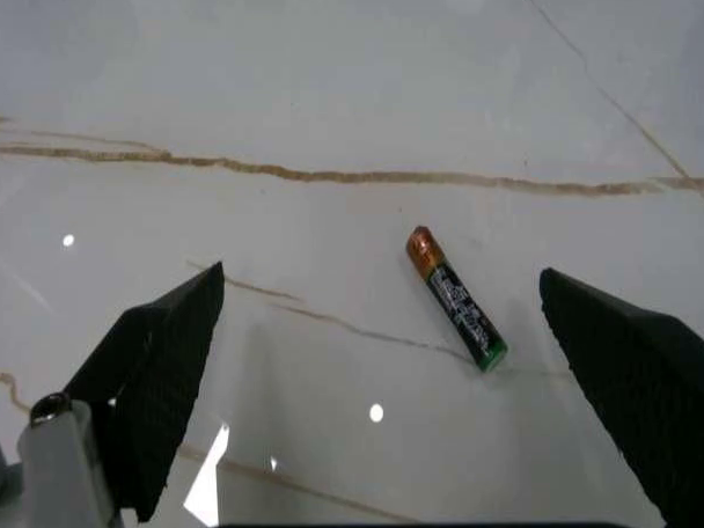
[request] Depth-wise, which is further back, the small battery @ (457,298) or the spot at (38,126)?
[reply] I'd go with the spot at (38,126).
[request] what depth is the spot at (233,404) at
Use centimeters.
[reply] The camera is 12.3 centimeters from the spot at (233,404).
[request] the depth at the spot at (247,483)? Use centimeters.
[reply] That's 11.2 centimeters.
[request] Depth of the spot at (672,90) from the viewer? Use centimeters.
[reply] Roughly 17.3 centimeters from the viewpoint.
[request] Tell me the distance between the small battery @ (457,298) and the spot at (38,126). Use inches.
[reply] Best guess: 9.2 inches.
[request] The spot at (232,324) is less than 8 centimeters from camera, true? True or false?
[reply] False.
